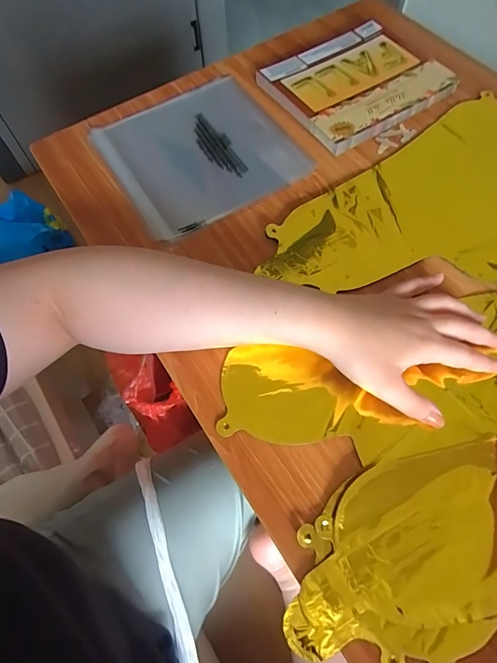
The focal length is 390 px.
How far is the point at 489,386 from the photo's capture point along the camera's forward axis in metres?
0.33

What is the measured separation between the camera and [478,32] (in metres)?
0.76

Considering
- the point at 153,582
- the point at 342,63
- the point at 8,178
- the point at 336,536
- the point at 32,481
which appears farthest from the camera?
the point at 8,178

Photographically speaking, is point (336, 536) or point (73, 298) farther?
point (73, 298)

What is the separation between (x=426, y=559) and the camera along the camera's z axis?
275mm

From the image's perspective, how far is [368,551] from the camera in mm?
279

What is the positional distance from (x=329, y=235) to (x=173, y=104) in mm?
269

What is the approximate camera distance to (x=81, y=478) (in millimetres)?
579

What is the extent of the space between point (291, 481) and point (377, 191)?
309mm

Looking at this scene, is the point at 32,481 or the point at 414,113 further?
the point at 32,481

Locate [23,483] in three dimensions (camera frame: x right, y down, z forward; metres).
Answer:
(-0.334, 0.226, 0.581)

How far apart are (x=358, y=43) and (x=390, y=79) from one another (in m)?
0.08

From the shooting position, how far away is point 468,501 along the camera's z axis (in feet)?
0.94

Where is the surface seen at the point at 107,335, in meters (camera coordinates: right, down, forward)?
(-0.120, 0.004, 0.332)

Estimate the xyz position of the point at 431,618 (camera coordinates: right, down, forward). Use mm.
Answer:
(122, 191, 260)

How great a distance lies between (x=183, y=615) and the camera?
451 mm

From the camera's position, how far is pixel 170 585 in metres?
0.46

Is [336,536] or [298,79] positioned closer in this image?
[336,536]

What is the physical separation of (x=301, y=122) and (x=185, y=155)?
14.1cm

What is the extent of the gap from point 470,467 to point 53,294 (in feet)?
1.16

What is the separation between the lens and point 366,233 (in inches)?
16.04

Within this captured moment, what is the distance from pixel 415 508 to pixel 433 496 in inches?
0.67

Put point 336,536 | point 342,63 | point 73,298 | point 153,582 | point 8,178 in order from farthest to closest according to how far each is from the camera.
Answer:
point 8,178, point 342,63, point 153,582, point 73,298, point 336,536
